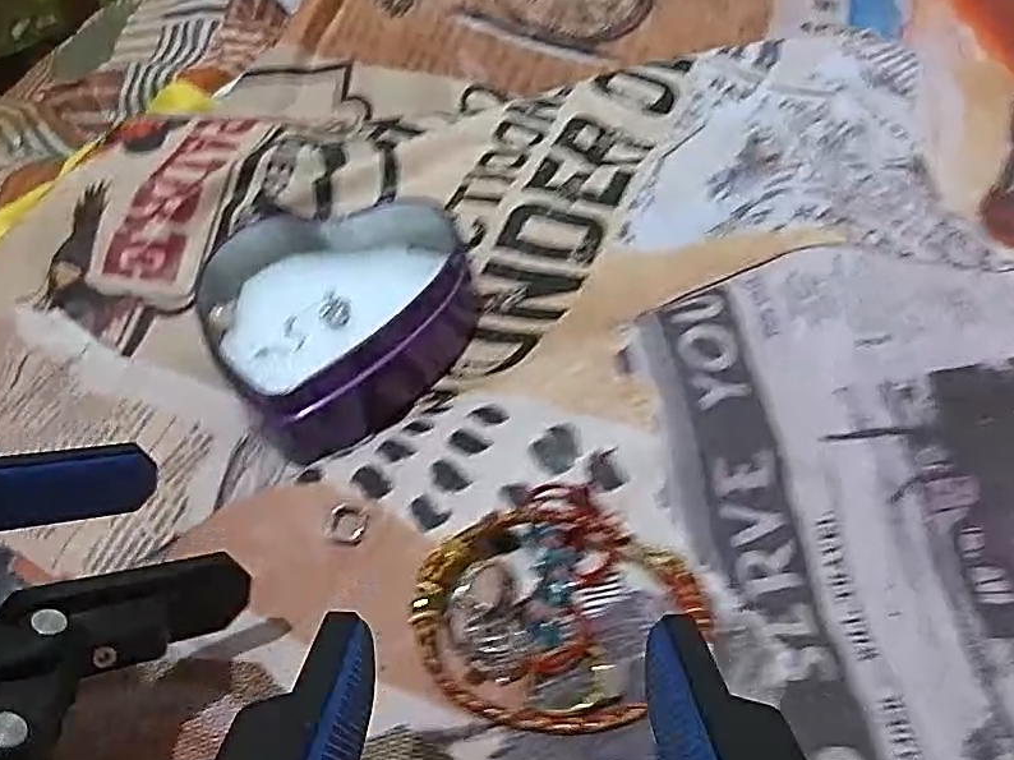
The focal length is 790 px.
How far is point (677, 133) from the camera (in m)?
0.346
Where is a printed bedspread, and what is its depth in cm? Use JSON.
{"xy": [876, 253], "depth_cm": 24.4}
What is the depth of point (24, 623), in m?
0.123
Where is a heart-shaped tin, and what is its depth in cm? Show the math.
Location: (350, 397)
Edges: (223, 372), (464, 251)
Size in pixels = sqrt((464 - 223)**2 + (372 - 251)**2) = 270 px
Actual size ~ 9.0 cm
Distance = focal length * actual size / size in pixels = 790 * 9.0 / 270 = 26.3 cm
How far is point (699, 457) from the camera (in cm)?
19.8
